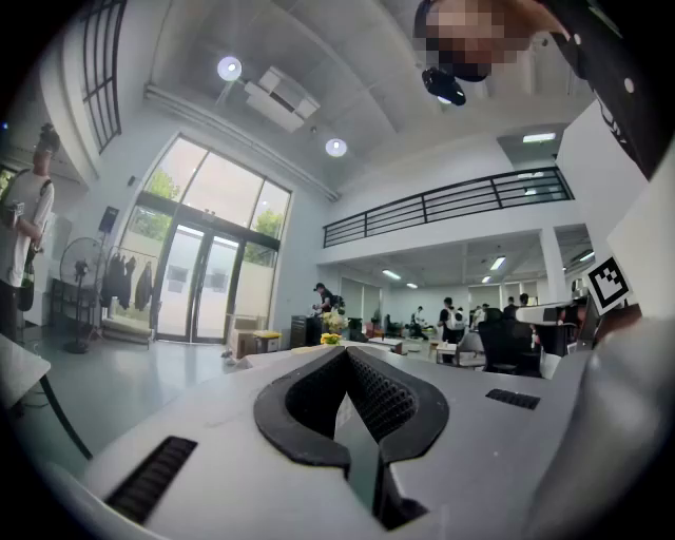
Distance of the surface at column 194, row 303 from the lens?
2446 mm

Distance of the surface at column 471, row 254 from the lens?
3135 mm

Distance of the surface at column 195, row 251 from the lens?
2548 mm

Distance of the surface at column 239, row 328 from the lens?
2717 mm

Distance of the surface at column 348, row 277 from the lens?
5811 mm

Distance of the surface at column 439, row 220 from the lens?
2676 mm

